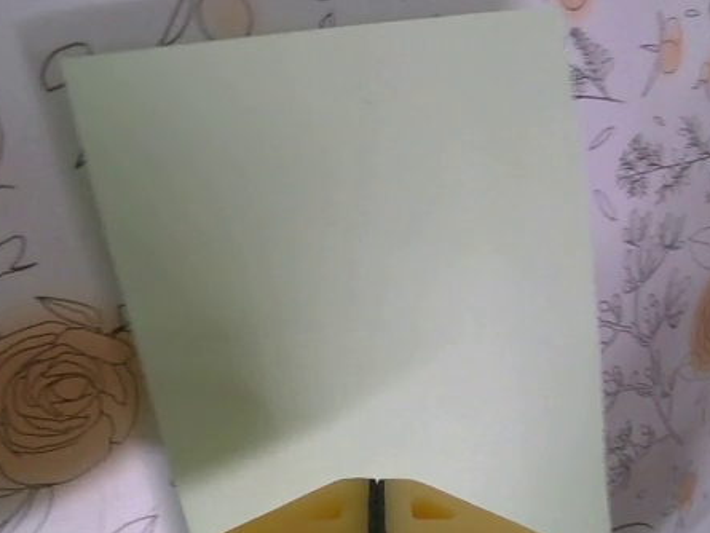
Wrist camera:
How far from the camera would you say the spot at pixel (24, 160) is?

In this image, the depth of the spot at pixel (24, 160) is roughly 8.6 centimeters.

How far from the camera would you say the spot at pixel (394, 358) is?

In this image, the depth of the spot at pixel (394, 358) is roughly 11.9 centimeters.

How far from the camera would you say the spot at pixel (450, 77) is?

In this image, the depth of the spot at pixel (450, 77) is roughly 11.8 centimeters.

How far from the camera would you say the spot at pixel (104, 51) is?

In this image, the depth of the spot at pixel (104, 51) is roughly 8.9 centimeters.

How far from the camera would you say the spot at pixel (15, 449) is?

In this image, the depth of the spot at pixel (15, 449) is roughly 9.1 centimeters.

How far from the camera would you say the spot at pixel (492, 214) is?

In this image, the depth of the spot at pixel (492, 214) is roughly 12.7 centimeters.

